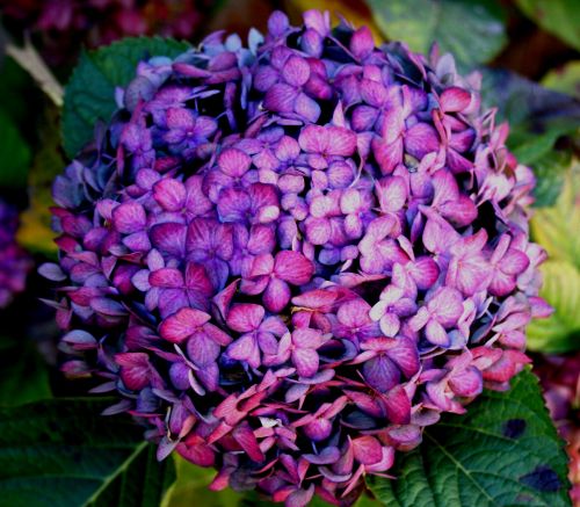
Operator: Tell me how wide the dense flower dome located at (297, 254) is.
[1] 16.7 cm
[2] 8.2 cm
[3] 23.9 cm
[4] 11.7 cm
Robot: [1] 16.7 cm
Operator: What is the maximum extent of the magenta petal located at (182, 324)?
[1] 1.7 cm
[2] 3.6 cm
Robot: [1] 1.7 cm
Operator: How far off is the twig located at (36, 69) from the dense flower dome located at (297, 254)?
[1] 15.4 cm
[2] 27.2 cm
Robot: [2] 27.2 cm
